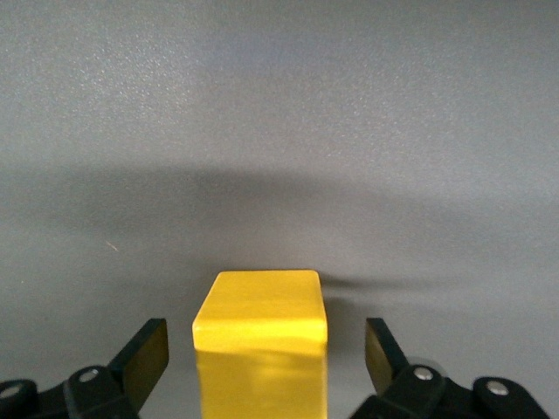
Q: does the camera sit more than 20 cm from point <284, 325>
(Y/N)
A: N
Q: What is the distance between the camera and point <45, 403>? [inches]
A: approx. 4 in
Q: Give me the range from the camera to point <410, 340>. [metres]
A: approx. 0.18 m
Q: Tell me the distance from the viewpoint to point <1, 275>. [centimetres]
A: approx. 17 cm
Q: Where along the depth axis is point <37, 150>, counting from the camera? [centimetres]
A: approx. 16 cm
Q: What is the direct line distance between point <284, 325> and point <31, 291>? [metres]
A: approx. 0.14 m
